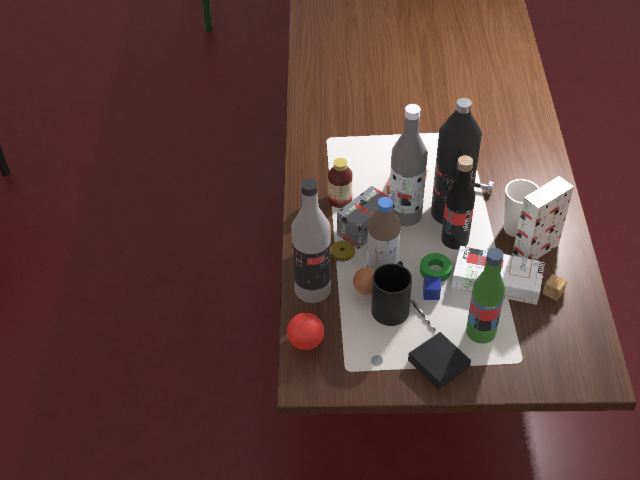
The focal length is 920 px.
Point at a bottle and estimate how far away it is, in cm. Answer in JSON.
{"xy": [408, 170], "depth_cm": 191.3}
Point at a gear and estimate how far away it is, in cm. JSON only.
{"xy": [342, 251], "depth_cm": 197.4}
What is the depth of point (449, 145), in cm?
187.2
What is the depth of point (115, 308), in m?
2.678
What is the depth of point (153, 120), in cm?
325.5
